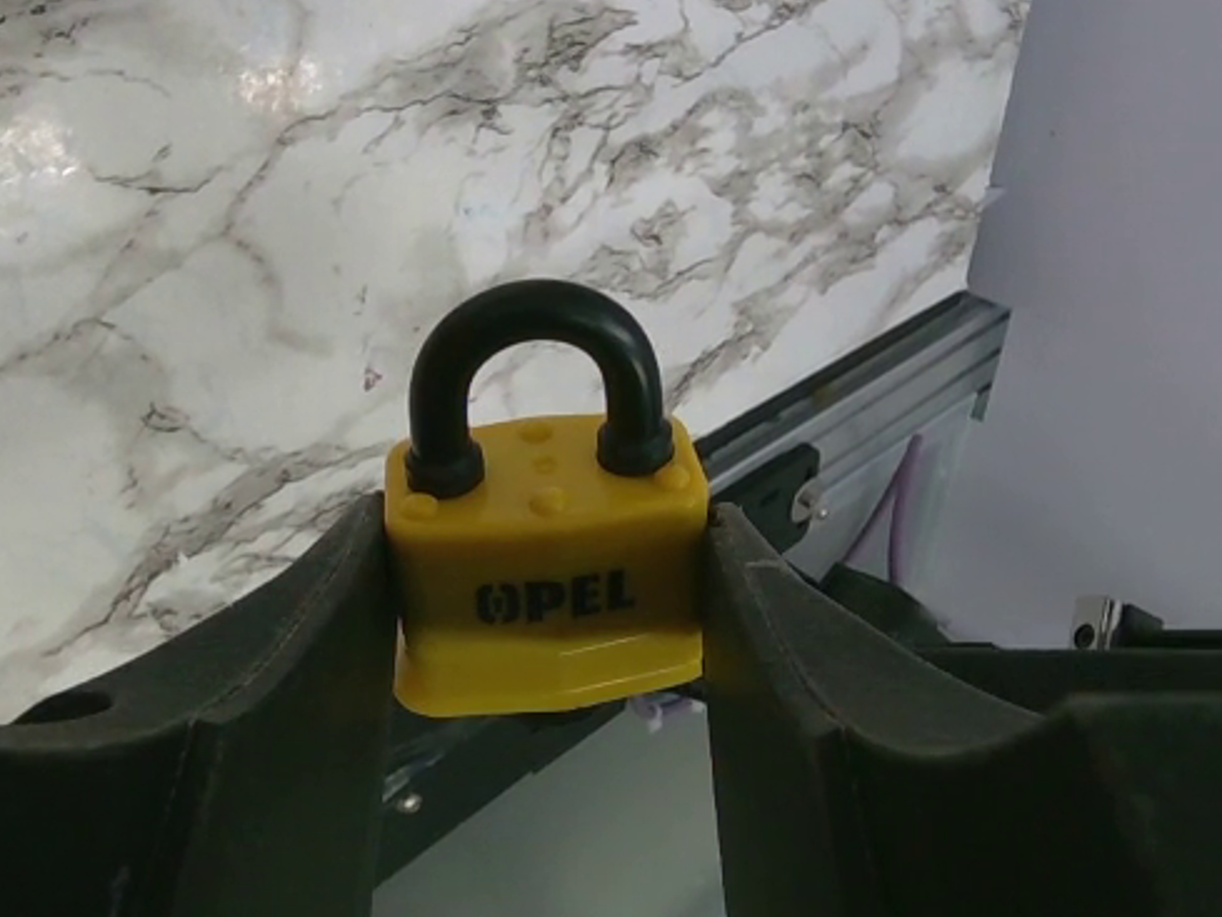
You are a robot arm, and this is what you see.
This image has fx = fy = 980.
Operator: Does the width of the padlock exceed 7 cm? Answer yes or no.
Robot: No
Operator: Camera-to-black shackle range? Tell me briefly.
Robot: 12.1 cm.
